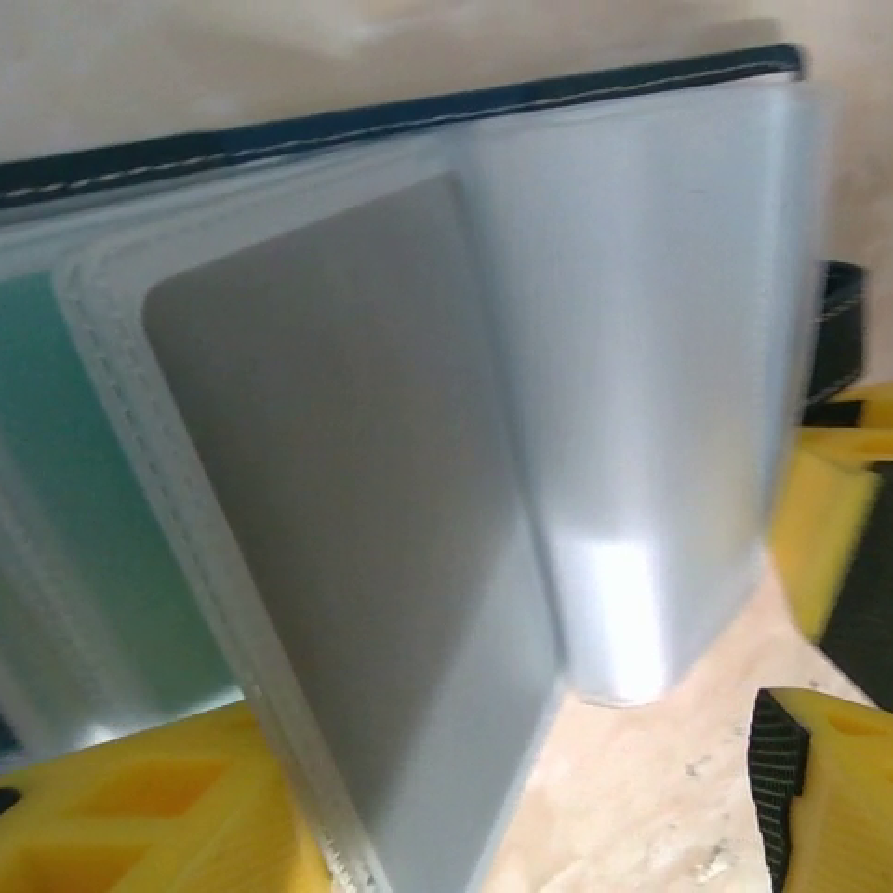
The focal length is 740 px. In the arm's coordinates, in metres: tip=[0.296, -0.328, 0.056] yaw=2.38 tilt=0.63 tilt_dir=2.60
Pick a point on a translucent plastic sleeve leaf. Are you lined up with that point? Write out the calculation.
Translucent plastic sleeve leaf: at (369, 557)
Where the gripper would land if it went straight down: (418, 590)
Offset right in the image ≈ -0.021 m
Offset up in the image ≈ 0.026 m
Image right, in the arm's axes = (cos(yaw), sin(yaw)) = (cos(2.38), sin(2.38)) = (-0.724, 0.690)
Image up, in the arm's axes = (-sin(yaw), cos(yaw)) = (-0.690, -0.724)
Move = offset right × image right + offset up × image up = -0.021 × (-0.724, 0.690) + 0.026 × (-0.690, -0.724) = (-0.003, -0.033) m
Goal = tip + move = (0.296, -0.328) + (-0.003, -0.033) = (0.293, -0.361) m
Distance to move = √((-0.003)² + (-0.033)²) = 0.033 m
Lined up (within 0.02 m)? 0.033 ≥ 0.02, so no
